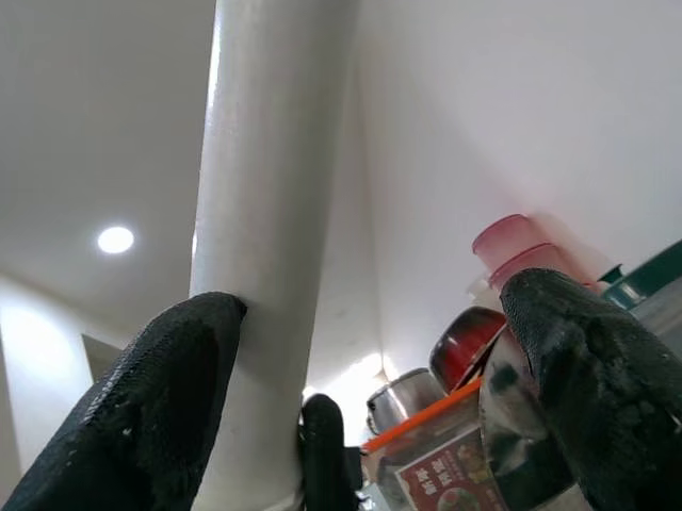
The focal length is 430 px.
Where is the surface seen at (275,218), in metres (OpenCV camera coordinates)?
(-0.015, -0.007, 0.099)

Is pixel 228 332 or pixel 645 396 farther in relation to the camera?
pixel 228 332

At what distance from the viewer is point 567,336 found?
72 mm

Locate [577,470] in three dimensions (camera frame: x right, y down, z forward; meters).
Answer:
(0.042, 0.040, 0.078)

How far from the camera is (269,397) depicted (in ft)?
0.36

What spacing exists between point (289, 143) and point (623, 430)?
0.264 ft

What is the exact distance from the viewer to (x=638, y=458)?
0.06m

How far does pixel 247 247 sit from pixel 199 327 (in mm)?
26

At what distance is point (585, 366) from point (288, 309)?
0.06 metres

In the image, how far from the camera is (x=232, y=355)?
0.296 ft

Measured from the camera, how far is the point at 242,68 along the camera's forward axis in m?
0.09

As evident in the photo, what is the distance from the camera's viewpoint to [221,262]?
0.10 metres

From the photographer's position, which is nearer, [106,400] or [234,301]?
[106,400]

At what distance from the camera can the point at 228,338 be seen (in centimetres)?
8.8

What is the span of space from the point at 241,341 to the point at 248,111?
5.3 cm

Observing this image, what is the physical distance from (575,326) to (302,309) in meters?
0.06

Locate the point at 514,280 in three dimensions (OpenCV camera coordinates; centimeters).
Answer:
(4.3, 0.7, 10.8)

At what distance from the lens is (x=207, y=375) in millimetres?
77

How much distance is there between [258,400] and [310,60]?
3.22 inches

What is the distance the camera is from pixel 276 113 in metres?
0.10

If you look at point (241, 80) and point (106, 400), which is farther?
point (241, 80)
